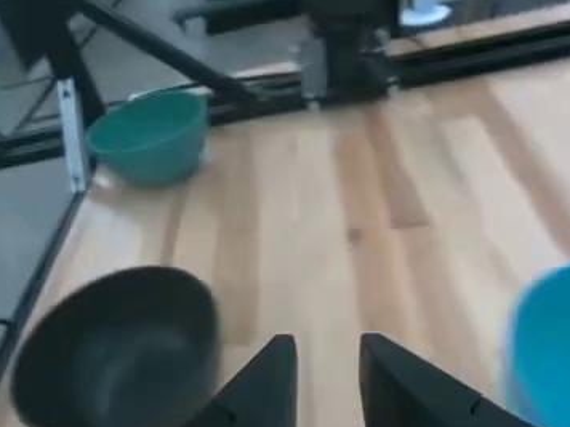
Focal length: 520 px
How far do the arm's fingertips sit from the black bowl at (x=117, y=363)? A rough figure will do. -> 34 cm
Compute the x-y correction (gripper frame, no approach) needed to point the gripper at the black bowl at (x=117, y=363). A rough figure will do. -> left 14 cm; down 17 cm
